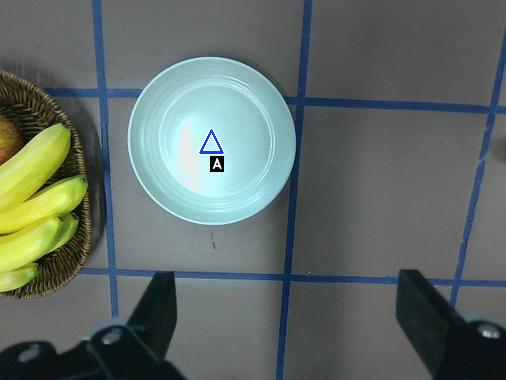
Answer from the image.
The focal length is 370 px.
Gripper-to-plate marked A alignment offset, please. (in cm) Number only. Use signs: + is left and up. (7.7, 3.5)
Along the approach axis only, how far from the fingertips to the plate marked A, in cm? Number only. 30.5
